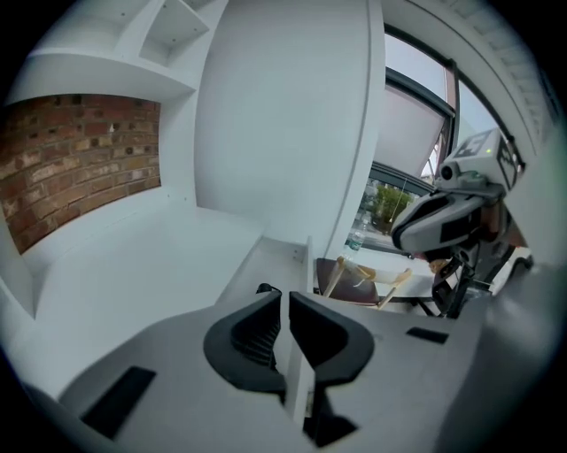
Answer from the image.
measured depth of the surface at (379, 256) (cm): 109.8
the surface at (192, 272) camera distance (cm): 25.4
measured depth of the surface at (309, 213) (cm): 82.6
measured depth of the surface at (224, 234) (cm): 40.4
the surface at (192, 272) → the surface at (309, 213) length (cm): 70.4
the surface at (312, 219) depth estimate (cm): 84.2
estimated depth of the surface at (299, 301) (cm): 9.0
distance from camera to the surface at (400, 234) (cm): 10.6
